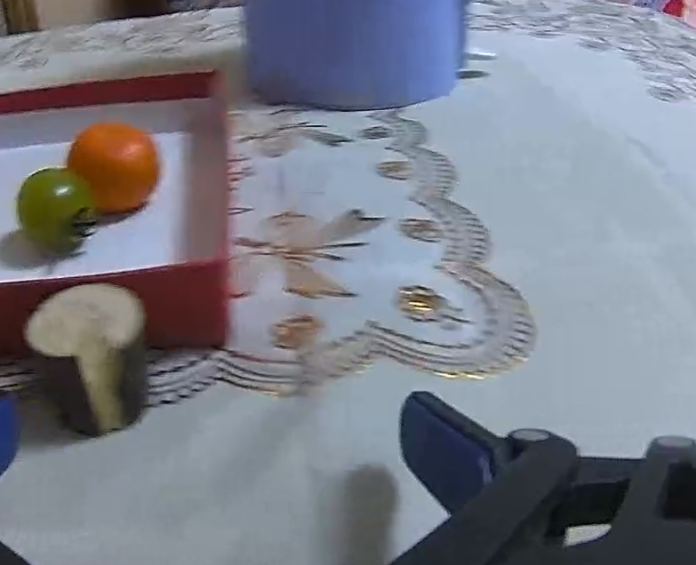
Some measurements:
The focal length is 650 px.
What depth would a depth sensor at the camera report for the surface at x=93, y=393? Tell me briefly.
About 6.9 inches.
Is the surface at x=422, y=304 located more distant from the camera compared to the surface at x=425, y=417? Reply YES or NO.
YES
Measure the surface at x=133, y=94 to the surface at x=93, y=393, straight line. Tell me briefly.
The distance is about 8.9 inches.
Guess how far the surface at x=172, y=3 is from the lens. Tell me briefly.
Around 43.8 inches.
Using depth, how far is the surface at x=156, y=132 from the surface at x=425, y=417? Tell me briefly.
approx 11.3 inches
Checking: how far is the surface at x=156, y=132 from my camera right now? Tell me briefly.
Its depth is about 14.1 inches.
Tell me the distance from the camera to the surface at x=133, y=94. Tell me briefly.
Roughly 13.7 inches.
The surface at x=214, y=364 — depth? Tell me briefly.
About 8.5 inches from the camera.
